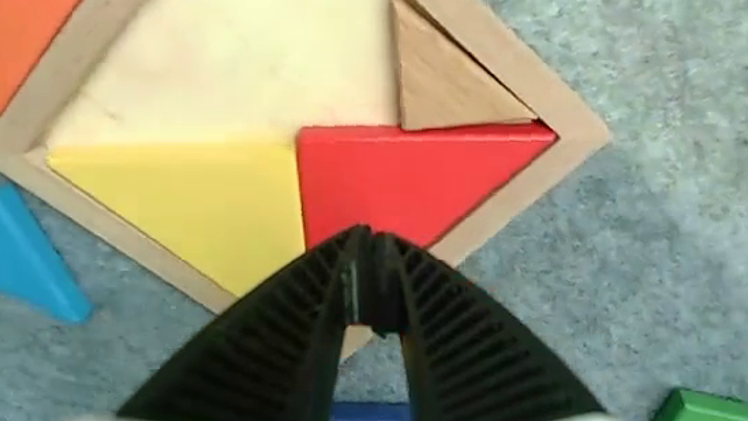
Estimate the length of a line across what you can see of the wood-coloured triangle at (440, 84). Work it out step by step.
True size ≈ 2.4 cm
Endpoints: (404, 127), (466, 55)
Size in the image = √((466 − 404)² + (127 − 55)²) = 95 px
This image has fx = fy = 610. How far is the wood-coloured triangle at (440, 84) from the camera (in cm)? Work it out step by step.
Depth = focal length × true size ÷ size in the image = 610 × 2.4 ÷ 95 = 15.4 cm
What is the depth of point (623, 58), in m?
0.159
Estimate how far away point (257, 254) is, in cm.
17.5
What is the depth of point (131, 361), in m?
0.204
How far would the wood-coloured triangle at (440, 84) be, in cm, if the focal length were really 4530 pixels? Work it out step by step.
Depth = focal length × true size ÷ size in the image = 4530 × 2.4 ÷ 95 = 114.4 cm
